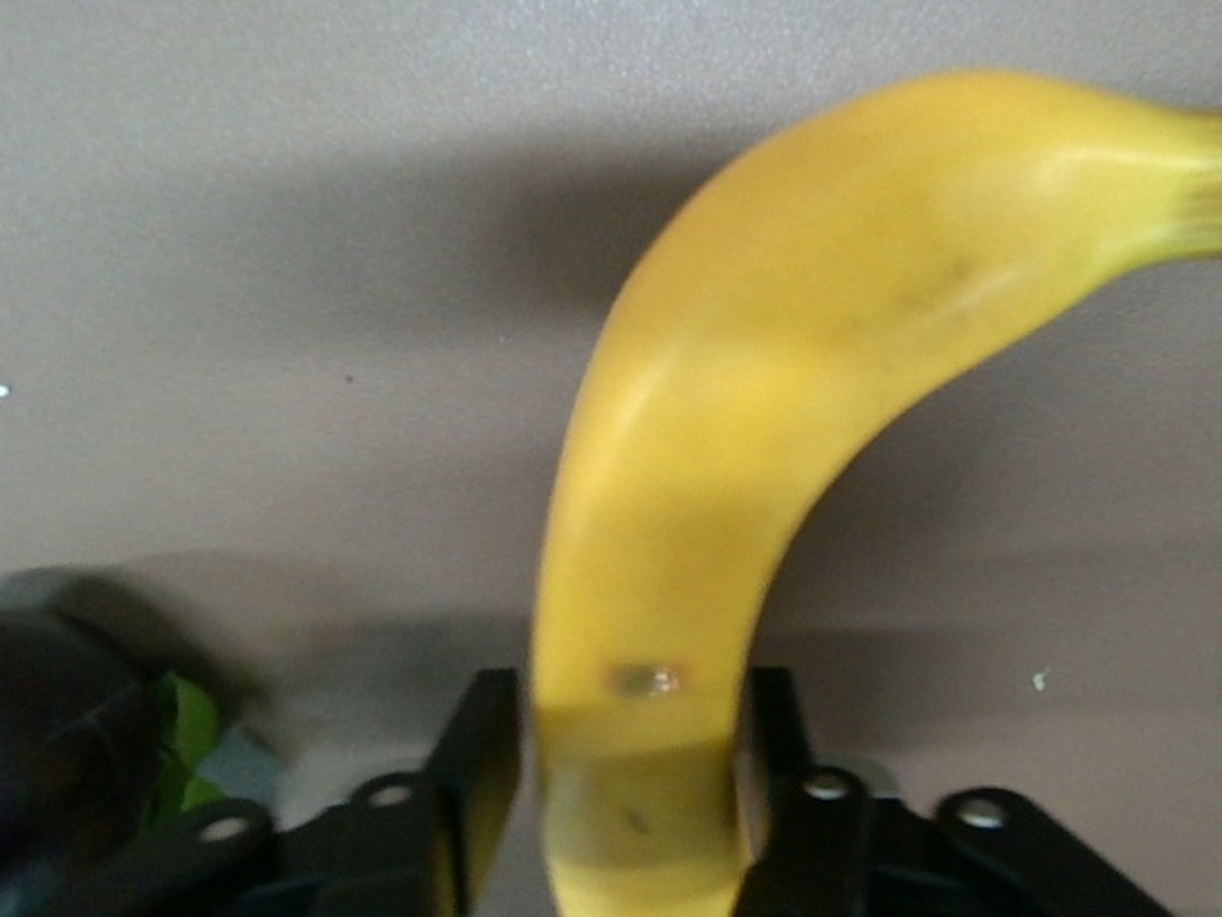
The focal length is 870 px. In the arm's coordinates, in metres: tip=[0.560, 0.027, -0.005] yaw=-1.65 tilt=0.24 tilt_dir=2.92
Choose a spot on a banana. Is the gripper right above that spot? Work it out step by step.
Banana: at (728, 403)
Going straight down, the gripper lands at: (635, 716)
Gap right in the picture ≈ 0.018 m
Gap up in the picture ≈ 0.077 m
Picture right, in the arm's axes = (cos(yaw), sin(yaw)) = (cos(-1.65), sin(-1.65)) = (-0.079, -0.997)
Picture up, in the arm's axes = (-sin(yaw), cos(yaw)) = (0.997, -0.079)
Move = gap right × picture right + gap up × picture up = 0.018 × (-0.079, -0.997) + 0.077 × (0.997, -0.079) = (0.075, -0.024) m
Target = tip + move = (0.560, 0.027) + (0.075, -0.024) = (0.635, 0.003) m
Distance to move = √(0.075² + (-0.024)²) = 0.079 m
Lined up (within 0.02 m)? 0.079 ≥ 0.02, so no
